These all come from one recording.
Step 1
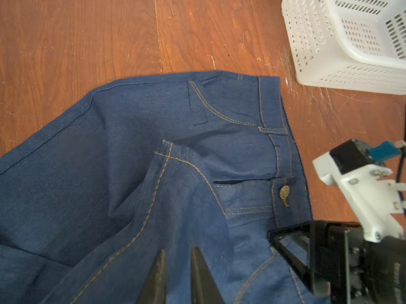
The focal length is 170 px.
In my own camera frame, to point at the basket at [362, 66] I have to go up.
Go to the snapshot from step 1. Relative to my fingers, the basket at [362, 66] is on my right.
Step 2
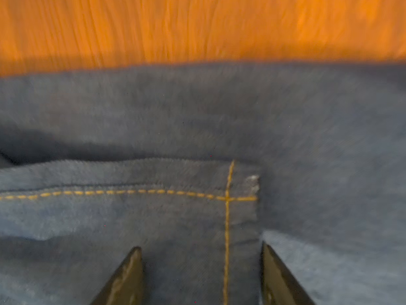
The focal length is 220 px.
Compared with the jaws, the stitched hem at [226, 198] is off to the right.
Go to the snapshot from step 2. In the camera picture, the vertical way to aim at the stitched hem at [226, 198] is up.
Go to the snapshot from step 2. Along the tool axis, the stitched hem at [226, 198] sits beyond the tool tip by 12 mm.
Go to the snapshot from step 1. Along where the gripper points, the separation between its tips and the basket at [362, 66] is 250 mm.
